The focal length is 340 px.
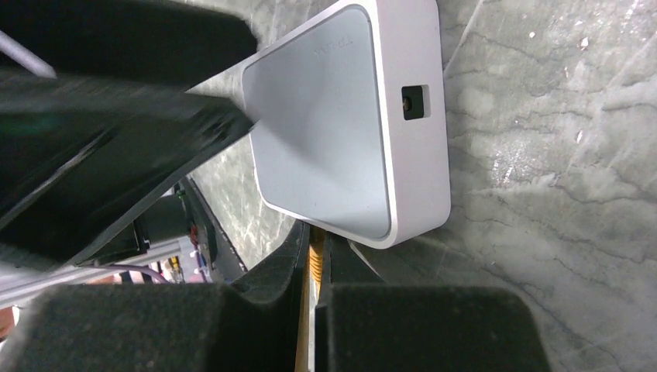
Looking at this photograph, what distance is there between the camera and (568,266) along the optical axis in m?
0.07

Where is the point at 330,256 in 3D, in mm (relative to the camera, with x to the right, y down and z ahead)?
(-1, 21, 98)

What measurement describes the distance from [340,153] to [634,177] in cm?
6.8

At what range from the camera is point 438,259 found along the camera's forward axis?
0.11 m

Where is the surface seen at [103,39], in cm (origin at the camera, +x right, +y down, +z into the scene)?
(-8.3, -5.2, 11.9)

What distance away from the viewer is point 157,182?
0.10 metres

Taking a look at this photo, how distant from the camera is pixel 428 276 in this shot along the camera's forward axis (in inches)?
4.49

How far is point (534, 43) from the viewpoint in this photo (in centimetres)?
7.2

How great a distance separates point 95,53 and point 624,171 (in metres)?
0.16

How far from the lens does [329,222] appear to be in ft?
0.38

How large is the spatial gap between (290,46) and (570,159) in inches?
3.55

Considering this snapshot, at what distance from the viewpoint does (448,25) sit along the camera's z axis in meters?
0.09

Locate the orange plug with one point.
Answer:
(314, 256)

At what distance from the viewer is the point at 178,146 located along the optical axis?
98 millimetres

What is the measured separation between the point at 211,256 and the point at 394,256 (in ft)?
1.13

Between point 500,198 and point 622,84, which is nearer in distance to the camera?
point 622,84
